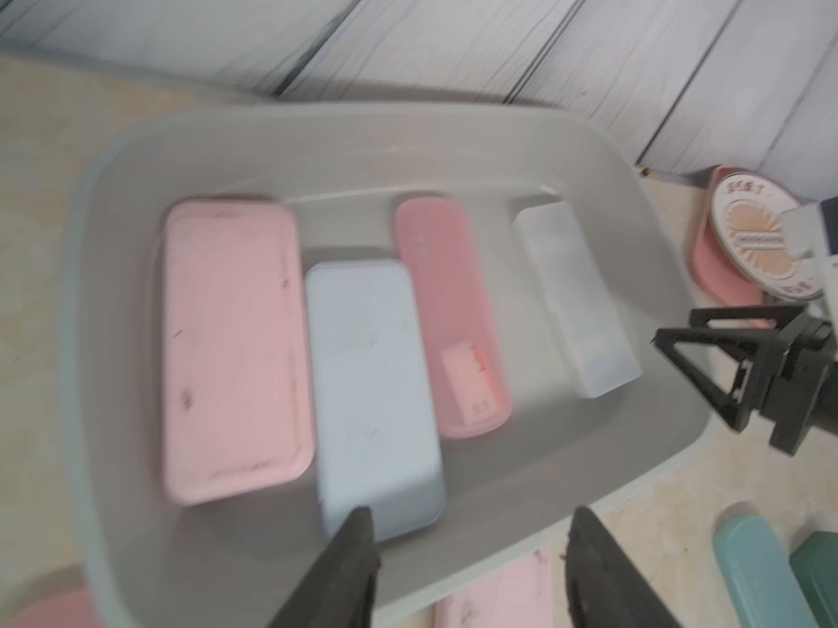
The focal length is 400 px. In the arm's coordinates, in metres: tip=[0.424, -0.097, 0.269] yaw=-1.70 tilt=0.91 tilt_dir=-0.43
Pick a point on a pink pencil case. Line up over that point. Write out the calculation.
Pink pencil case: pixel (239, 415)
Where the gripper would land: (348, 477)
Gap right in the image ~ -0.076 m
Gap up in the image ~ 0.037 m
Image right, in the arm's axes = (cos(yaw), sin(yaw)) = (cos(-1.70), sin(-1.70)) = (-0.129, -0.992)
Image up, in the arm's axes = (-sin(yaw), cos(yaw)) = (0.992, -0.129)
Move = gap right * image right + gap up * image up = -0.076 * (-0.129, -0.992) + 0.037 * (0.992, -0.129) = (0.047, 0.071) m
Goal = tip + move = (0.424, -0.097) + (0.047, 0.071) = (0.471, -0.026) m
Distance to move = sqrt(0.047**2 + 0.071**2) = 0.085 m
Lined up to begin with (within 0.02 m)? 0.085 >= 0.02, so no
